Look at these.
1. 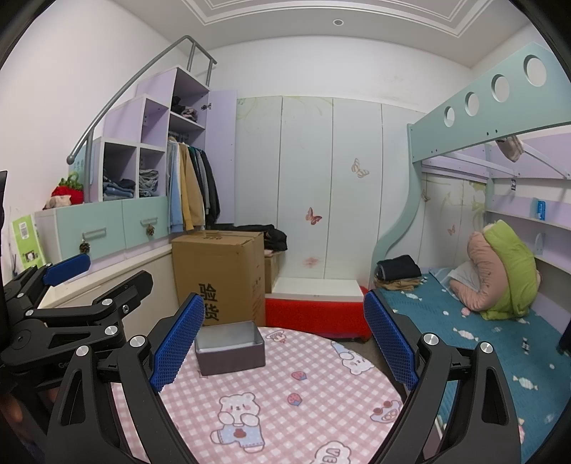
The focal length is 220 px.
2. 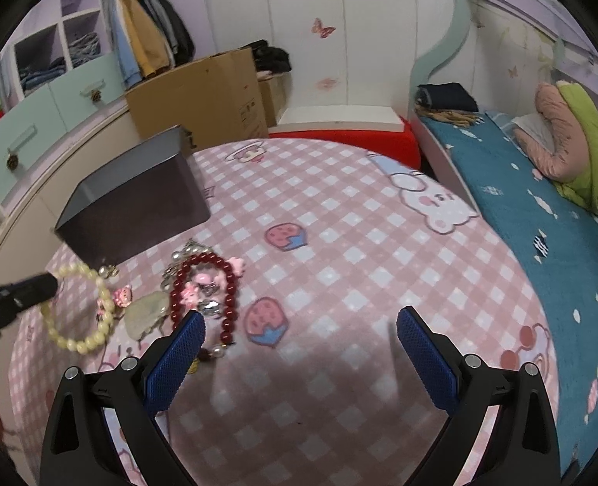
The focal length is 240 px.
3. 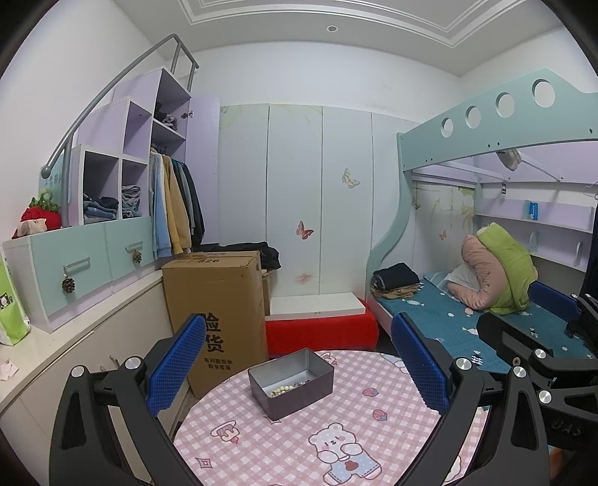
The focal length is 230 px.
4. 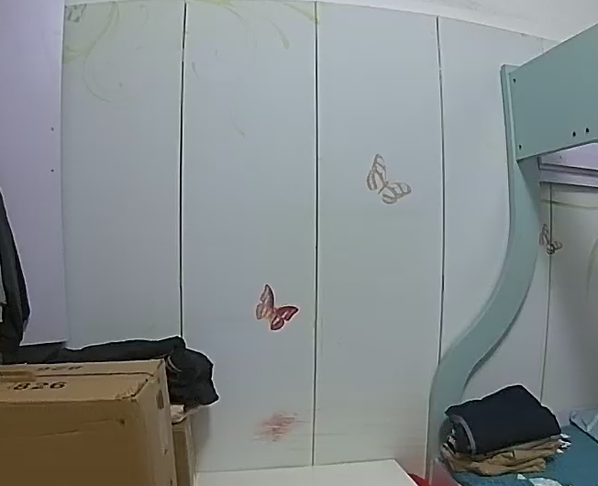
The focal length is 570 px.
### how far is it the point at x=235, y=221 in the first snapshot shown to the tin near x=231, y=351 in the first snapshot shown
The 3D distance between the point at x=235, y=221 in the first snapshot shown and the tin near x=231, y=351 in the first snapshot shown comes to 146 cm.

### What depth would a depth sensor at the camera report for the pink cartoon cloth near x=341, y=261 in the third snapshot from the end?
The camera depth at the pink cartoon cloth near x=341, y=261 in the third snapshot from the end is 16 cm.

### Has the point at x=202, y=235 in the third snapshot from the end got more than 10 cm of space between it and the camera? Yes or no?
yes

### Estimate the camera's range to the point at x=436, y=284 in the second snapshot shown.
The distance between the lens and the point at x=436, y=284 in the second snapshot shown is 14 cm.

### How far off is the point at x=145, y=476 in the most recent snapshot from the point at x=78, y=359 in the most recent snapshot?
The point at x=78, y=359 in the most recent snapshot and the point at x=145, y=476 in the most recent snapshot are 64 cm apart.

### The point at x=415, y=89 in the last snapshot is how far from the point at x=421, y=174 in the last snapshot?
As the crow flies, the point at x=421, y=174 in the last snapshot to the point at x=415, y=89 in the last snapshot is 28 cm.

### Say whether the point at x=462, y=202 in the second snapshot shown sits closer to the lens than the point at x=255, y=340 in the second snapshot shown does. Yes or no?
no

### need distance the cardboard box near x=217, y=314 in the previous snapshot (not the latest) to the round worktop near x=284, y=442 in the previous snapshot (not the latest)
The actual distance between the cardboard box near x=217, y=314 in the previous snapshot (not the latest) and the round worktop near x=284, y=442 in the previous snapshot (not the latest) is close to 79 cm.

